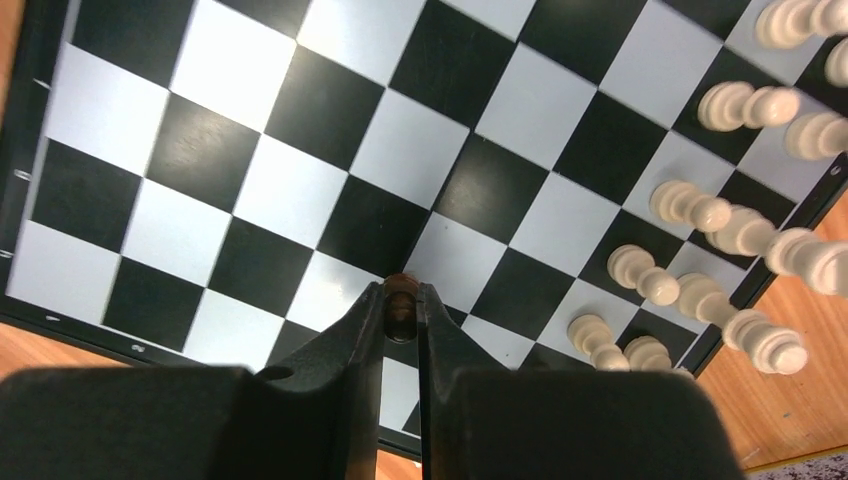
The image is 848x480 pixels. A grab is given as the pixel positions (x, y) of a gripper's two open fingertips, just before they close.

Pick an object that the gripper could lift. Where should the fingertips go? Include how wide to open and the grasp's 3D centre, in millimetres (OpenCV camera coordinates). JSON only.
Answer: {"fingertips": [[556, 297], [623, 370]], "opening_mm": 47, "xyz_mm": [68, 39, 172]}

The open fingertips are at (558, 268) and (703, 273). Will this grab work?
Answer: No

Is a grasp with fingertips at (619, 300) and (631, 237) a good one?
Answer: Yes

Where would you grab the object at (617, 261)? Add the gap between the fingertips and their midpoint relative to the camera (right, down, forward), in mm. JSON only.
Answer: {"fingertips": [[619, 298], [652, 240]], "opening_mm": 25, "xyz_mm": [81, 12, 162]}

